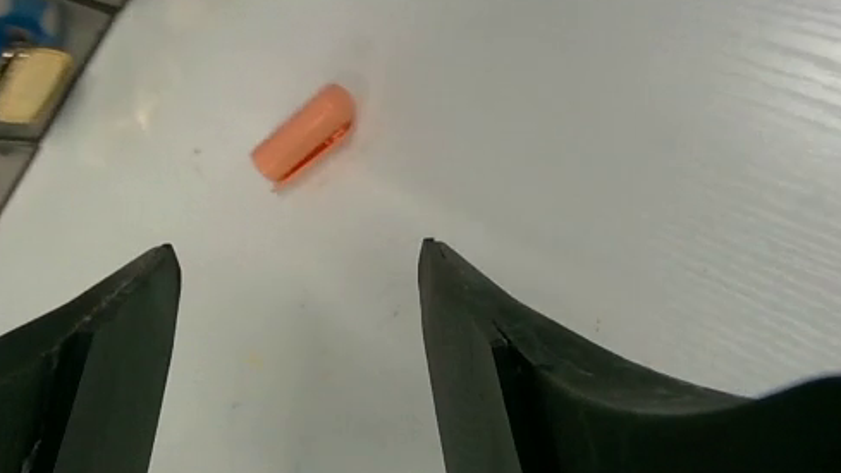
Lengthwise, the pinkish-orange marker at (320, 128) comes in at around 1.7 inches.
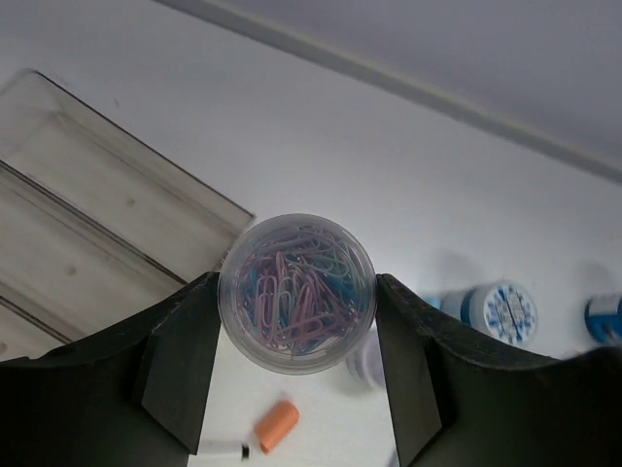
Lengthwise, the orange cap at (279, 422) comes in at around 1.6 inches.
